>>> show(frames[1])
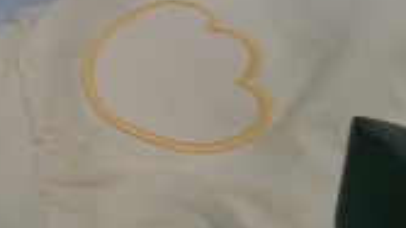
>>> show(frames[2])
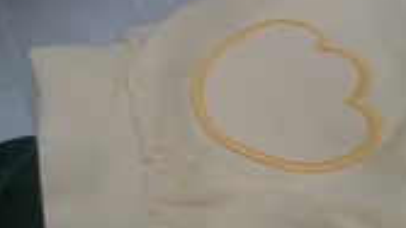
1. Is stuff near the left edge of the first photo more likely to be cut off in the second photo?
No.
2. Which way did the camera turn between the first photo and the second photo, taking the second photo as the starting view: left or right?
Right.
